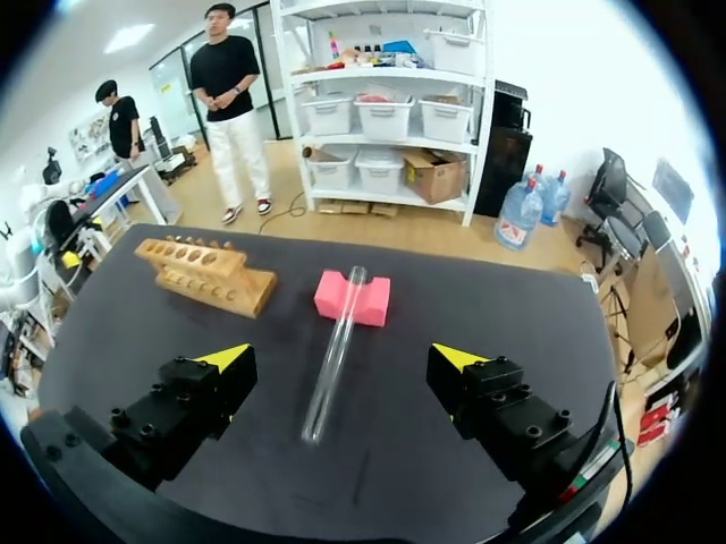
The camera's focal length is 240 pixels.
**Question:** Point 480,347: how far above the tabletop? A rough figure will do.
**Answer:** ~0 cm

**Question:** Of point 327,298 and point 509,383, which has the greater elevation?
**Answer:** point 509,383

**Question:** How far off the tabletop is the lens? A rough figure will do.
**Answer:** ~25 cm

